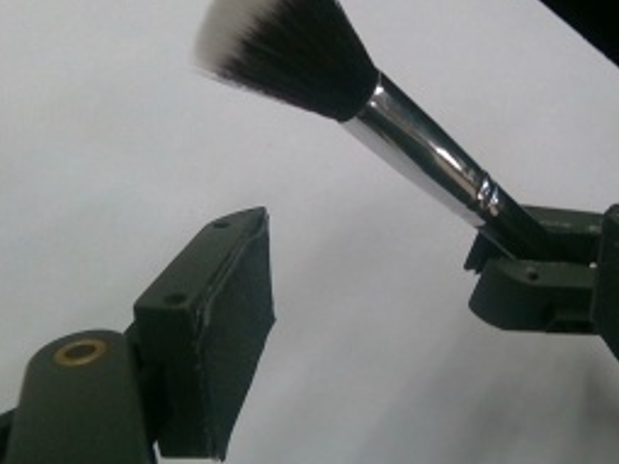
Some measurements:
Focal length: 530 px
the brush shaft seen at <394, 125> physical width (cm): 1.2
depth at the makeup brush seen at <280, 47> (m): 0.095
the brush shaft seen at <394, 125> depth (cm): 11.1
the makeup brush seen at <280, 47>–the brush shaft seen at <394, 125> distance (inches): 1.1
